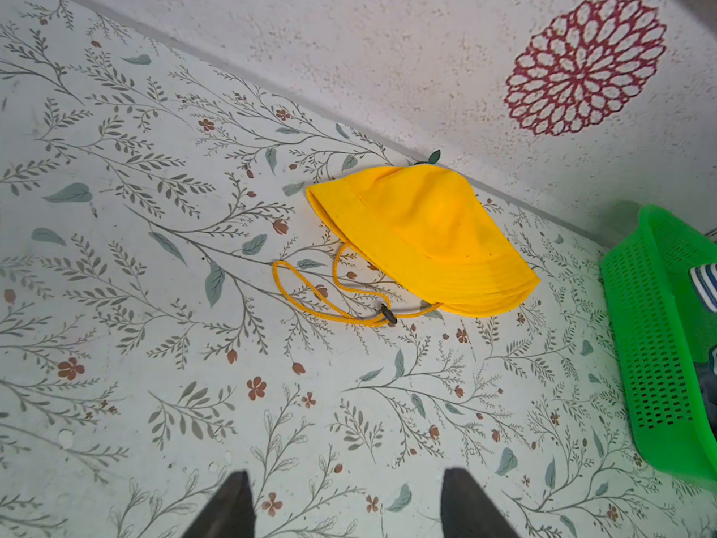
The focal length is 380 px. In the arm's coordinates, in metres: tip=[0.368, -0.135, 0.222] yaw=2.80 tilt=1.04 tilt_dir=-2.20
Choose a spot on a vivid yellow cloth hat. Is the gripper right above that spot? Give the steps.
Vivid yellow cloth hat: pixel (408, 216)
Where the gripper would land: (216, 500)
Offset right in the image ≈ 0.163 m
Offset up in the image ≈ 0.262 m
Image right, in the arm's axes = (cos(yaw), sin(yaw)) = (cos(2.80), sin(2.80)) = (-0.942, 0.335)
Image up, in the arm's axes = (-sin(yaw), cos(yaw)) = (-0.335, -0.942)
Move = offset right × image right + offset up × image up = 0.163 × (-0.942, 0.335) + 0.262 × (-0.335, -0.942) = (-0.241, -0.192) m
New position = tip + move = (0.368, -0.135) + (-0.241, -0.192) = (0.127, -0.327) m
Length of the move = √((-0.241)² + (-0.192)²) = 0.308 m
Lined up (within 0.02 m)? 0.308 ≥ 0.02, so no
